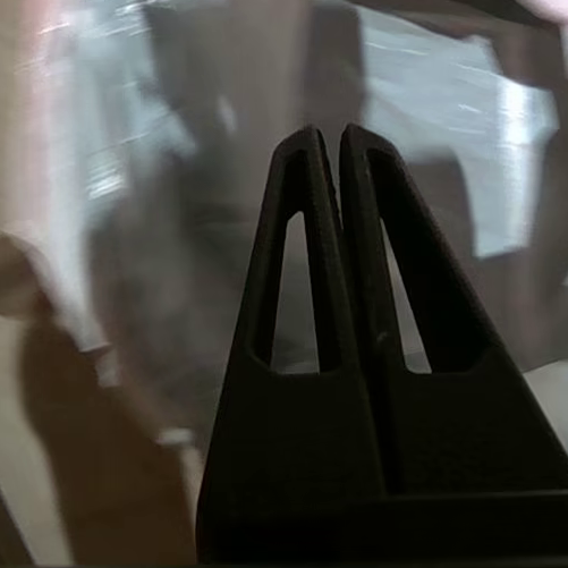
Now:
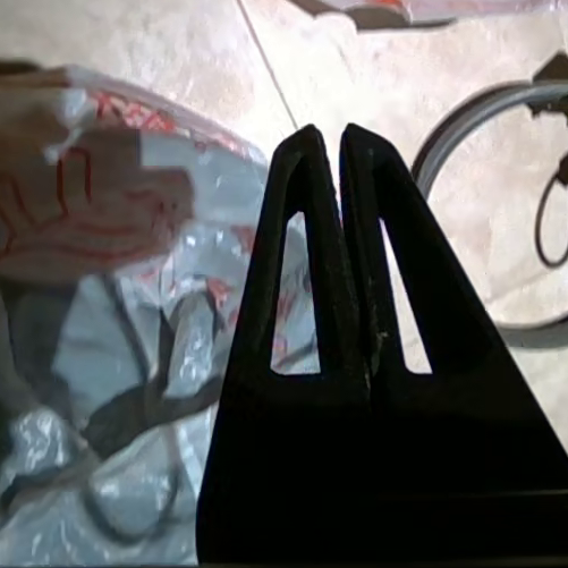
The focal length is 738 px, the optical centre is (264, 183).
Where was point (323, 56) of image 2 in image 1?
out of view
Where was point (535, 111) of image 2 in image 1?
out of view
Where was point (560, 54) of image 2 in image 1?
out of view
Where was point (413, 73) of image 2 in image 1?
out of view
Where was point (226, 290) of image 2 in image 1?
out of view
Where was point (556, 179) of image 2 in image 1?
out of view
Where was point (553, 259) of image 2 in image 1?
out of view
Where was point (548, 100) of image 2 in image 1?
out of view
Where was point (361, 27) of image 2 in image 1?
out of view
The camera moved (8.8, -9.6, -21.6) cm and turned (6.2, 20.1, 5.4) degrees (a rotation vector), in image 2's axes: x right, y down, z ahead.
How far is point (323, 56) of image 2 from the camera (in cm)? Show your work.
Same point in image 1: out of view, so can't triangulate
Depth by eye ≈ 68.4 cm
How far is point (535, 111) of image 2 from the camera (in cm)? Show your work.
Same point in image 1: out of view, so can't triangulate
Depth by eye ≈ 72.4 cm
